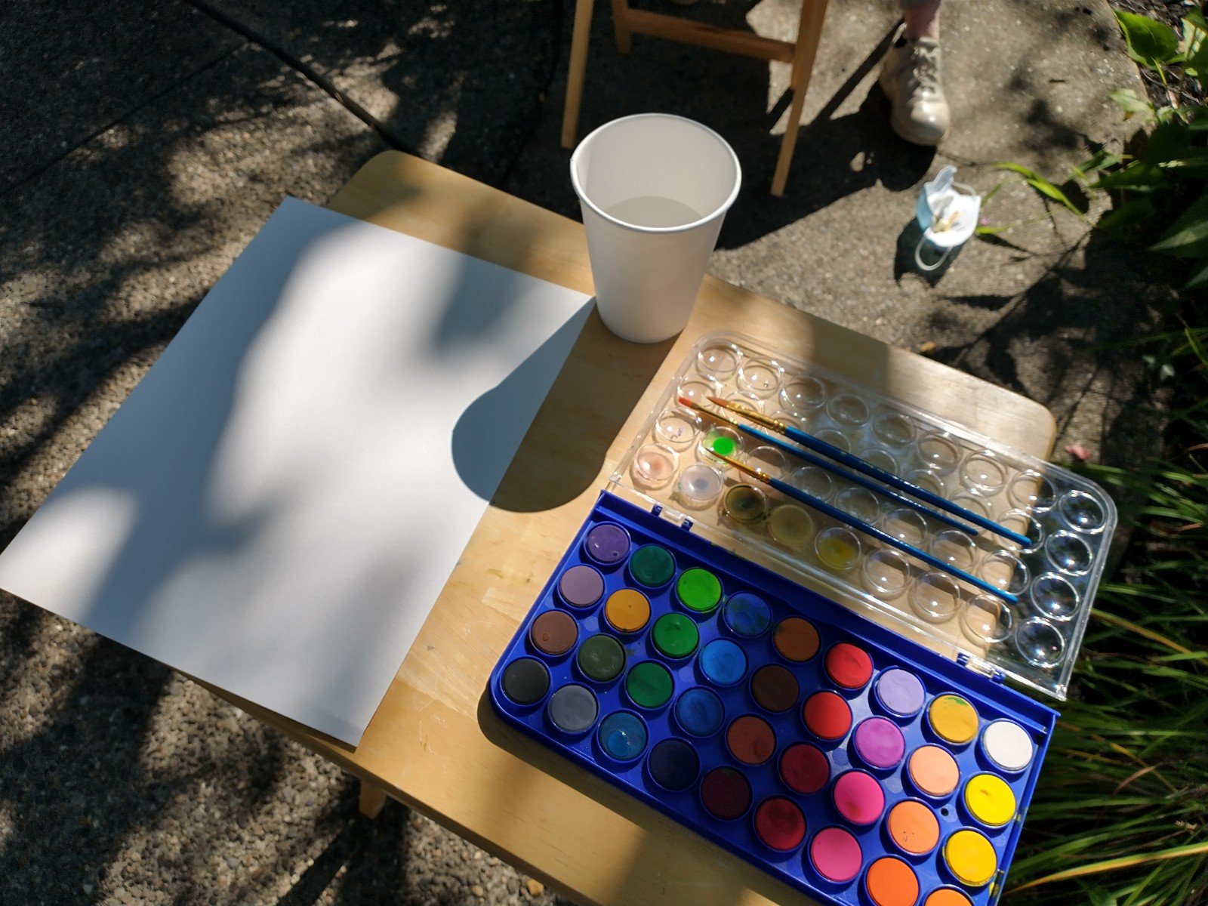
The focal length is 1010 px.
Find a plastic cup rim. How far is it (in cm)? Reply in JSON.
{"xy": [656, 229], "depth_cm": 48.4}
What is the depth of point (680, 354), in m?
0.591
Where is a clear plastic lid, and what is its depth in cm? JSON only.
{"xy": [857, 555], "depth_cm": 53.7}
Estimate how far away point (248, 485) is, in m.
0.548
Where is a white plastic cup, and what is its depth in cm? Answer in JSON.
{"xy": [652, 217], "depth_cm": 55.6}
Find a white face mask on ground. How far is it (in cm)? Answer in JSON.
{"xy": [945, 217], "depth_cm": 104.2}
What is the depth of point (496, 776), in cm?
48.9
